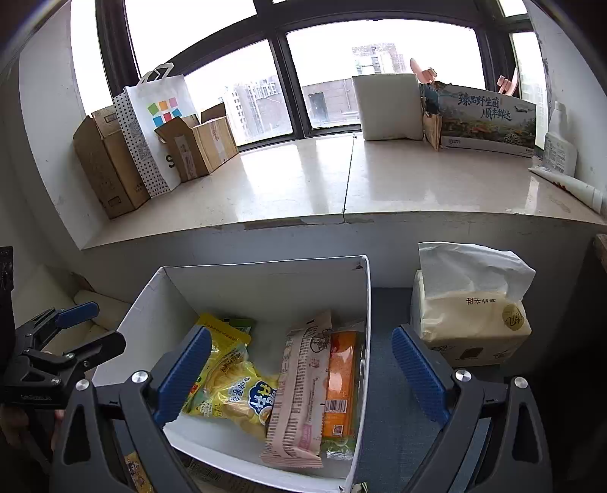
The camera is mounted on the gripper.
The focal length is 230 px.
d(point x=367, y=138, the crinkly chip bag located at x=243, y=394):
60.3 centimeters
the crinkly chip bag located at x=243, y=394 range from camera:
20.4 centimeters
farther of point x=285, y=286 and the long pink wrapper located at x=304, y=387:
point x=285, y=286
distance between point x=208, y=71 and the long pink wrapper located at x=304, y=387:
100.0 centimeters
